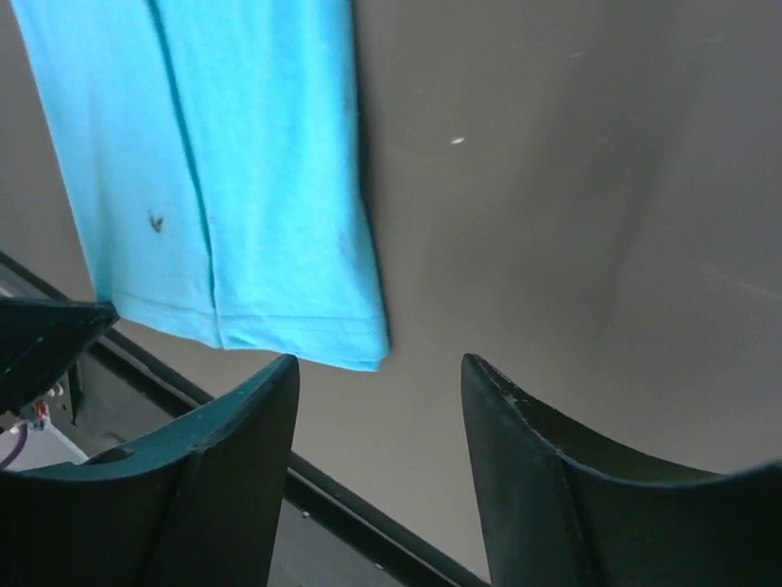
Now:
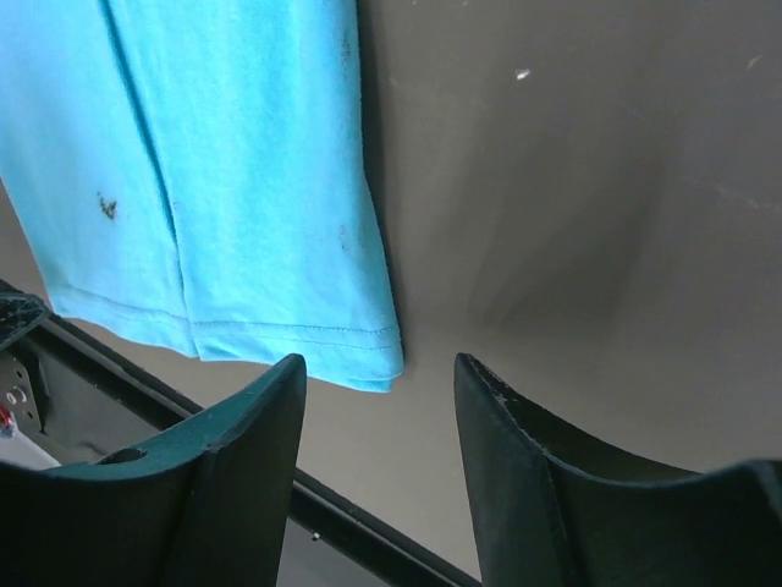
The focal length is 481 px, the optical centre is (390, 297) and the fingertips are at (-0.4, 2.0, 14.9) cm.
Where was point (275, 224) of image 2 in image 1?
[290, 234]
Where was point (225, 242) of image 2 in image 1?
[250, 249]
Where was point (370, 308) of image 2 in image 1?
[362, 301]
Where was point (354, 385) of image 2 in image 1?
[348, 366]
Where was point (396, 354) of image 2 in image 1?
[383, 338]
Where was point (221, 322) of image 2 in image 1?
[243, 316]
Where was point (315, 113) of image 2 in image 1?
[324, 148]
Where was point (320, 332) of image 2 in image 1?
[322, 321]
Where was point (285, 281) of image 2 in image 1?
[296, 281]
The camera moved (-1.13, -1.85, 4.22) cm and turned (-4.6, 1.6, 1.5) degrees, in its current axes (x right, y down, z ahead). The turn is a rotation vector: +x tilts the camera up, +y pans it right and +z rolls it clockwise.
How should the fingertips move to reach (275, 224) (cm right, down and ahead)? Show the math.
Same point in image 1: (290, 234)
Lens distortion: small
Corrected for the turn = (290, 234) rotated by (4.6, -1.6, -1.5) degrees = (272, 197)
Disparity in y = 197 − 224 = -27 px
Pixels from centre = 197 − 297 = -100 px
Depth = (focal length × move down − pixels from centre × move ahead) / disparity = (481 × (-1.85) − (-100) × 4.22) / (-27) = (-889.85 − (-422)) / (-27) = -467.85 / (-27) = 17.3 cm
Right of the camera = (x − centre x) × depth / focal length = (275 − 390) × 17.3 / 481 = -4.1 cm
Down from the camera = (y − centre y) × depth / focal length = (224 − 297) × 17.3 / 481 = -2.6 cm
Offset = (right, down, depth) − fingertips = (-4.1, -2.6, 17.3) − (-0.4, 2.0, 14.9) = (-3.7, -4.6, 2.4) cm
Between the fingers? no
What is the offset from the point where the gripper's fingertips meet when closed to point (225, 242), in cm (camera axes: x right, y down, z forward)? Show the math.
Same point in image 1: (250, 249)
Lens distortion: small
Corrected for the turn = (250, 249) rotated by (4.6, -1.6, -1.5) degrees = (232, 213)
Disparity in y = 213 − 242 = -29 px
Pixels from centre = 213 − 297 = -84 px
Depth = (focal length × move down − pixels from centre × move ahead) / disparity = (481 × (-1.85) − (-84) × 4.22) / (-29) = (-889.85 − (-354.48)) / (-29) = -535.37 / (-29) = 18.5 cm
Right of the camera = (x − centre x) × depth / focal length = (225 − 390) × 18.5 / 481 = -6.3 cm
Down from the camera = (y − centre y) × depth / focal length = (242 − 297) × 18.5 / 481 = -2.1 cm
Offset = (right, down, depth) − fingertips = (-6.3, -2.1, 18.5) − (-0.4, 2.0, 14.9) = (-5.9, -4.1, 3.6) cm
Between the fingers? no
